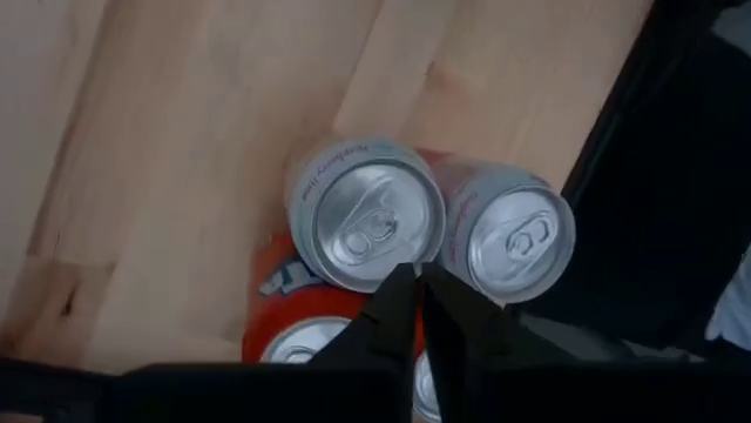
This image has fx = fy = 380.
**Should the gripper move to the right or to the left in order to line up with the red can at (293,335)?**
Left.

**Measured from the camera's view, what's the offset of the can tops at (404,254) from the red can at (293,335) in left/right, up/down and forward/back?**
Right by 4.4 cm, up by 3.2 cm and forward by 0.2 cm.

